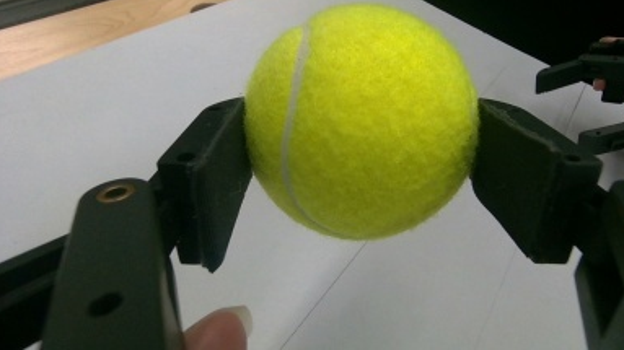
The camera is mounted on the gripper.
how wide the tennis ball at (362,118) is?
about 6.4 centimeters
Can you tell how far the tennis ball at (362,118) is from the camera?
about 8.3 centimeters
